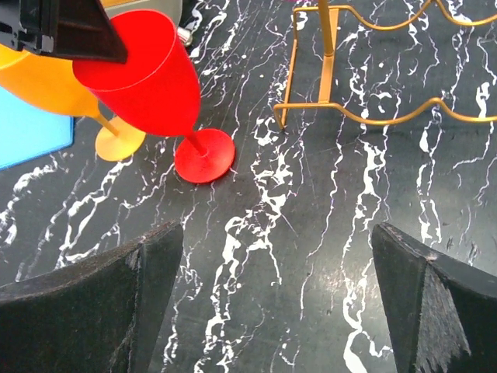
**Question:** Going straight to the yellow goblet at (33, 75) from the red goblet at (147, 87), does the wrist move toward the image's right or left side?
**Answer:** left

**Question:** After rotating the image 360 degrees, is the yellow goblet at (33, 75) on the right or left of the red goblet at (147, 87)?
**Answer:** left

